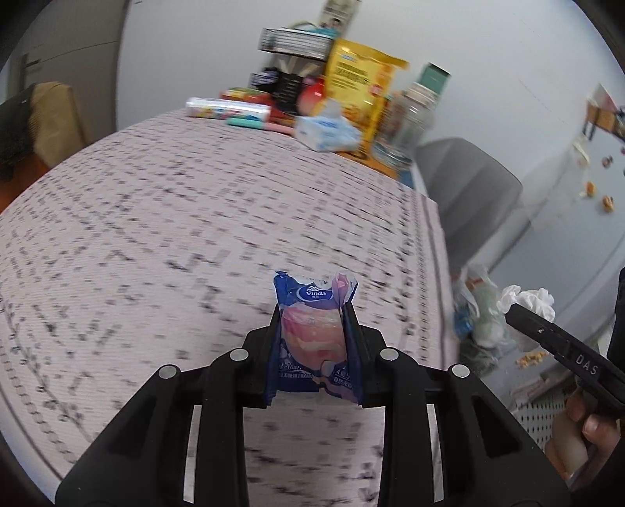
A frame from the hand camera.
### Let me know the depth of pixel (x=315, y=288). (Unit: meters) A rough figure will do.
I'd say 0.12m.

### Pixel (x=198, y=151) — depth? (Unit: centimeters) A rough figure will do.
Pixel (x=198, y=151) sits about 35cm away.

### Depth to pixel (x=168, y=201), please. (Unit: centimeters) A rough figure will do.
About 25cm from the camera.

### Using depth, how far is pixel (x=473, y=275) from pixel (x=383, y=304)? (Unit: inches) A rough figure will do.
roughly 40in

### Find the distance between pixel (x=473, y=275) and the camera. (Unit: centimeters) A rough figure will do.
Depth: 96cm.

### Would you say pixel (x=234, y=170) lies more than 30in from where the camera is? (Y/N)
N

